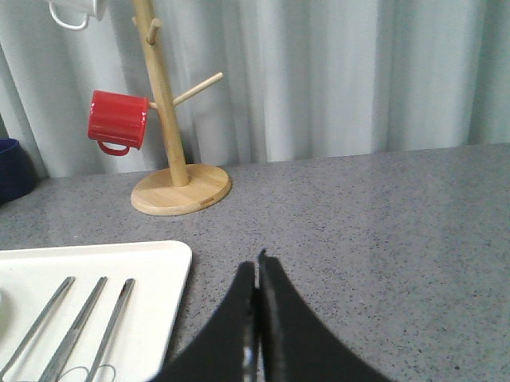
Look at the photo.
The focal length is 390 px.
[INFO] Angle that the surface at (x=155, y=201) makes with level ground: 1 degree
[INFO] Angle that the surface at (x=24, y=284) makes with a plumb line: 88 degrees
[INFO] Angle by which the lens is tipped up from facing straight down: 62 degrees
